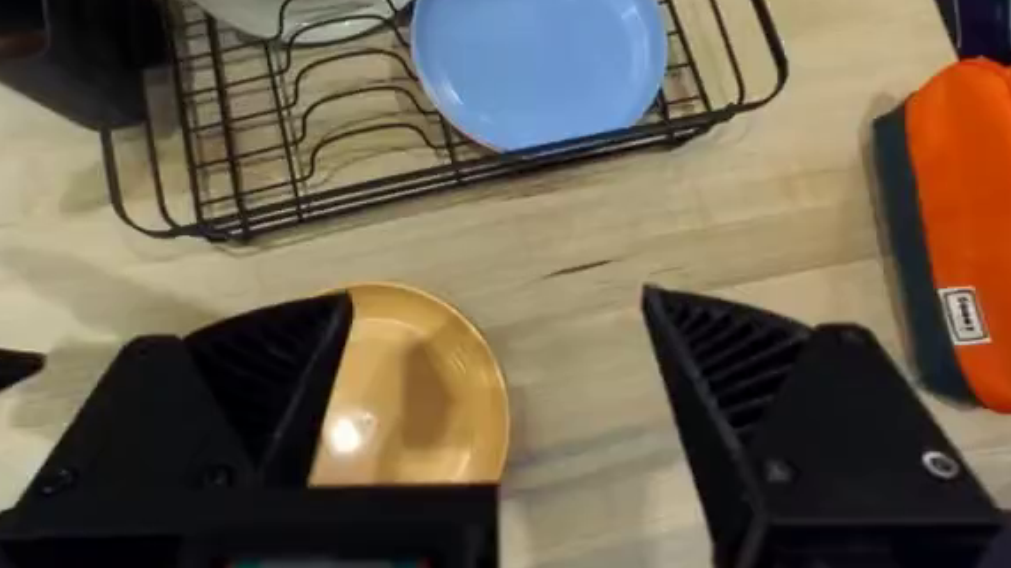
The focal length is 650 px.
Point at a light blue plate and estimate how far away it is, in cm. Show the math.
Location: (537, 38)
Opposite edges: (409, 43), (666, 43)
Span in the image = 666 - 409 = 257 px
True span ~ 18.0 cm
Depth = focal length * true span / span in the image = 650 * 18.0 / 257 = 45.5 cm
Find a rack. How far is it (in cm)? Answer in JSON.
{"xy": [443, 130], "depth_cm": 46.7}
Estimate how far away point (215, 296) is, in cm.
43.5
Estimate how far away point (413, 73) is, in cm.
48.4
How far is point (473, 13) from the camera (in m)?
0.467
